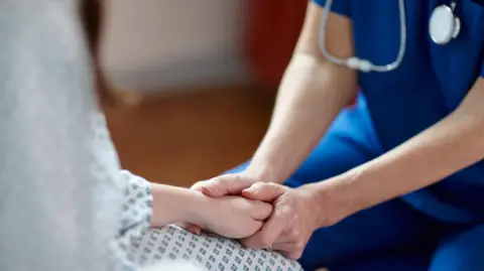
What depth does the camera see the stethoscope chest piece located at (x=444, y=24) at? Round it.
Around 5 feet.
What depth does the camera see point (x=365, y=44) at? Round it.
Around 5 feet.
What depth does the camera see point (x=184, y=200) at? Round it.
Around 5 feet.
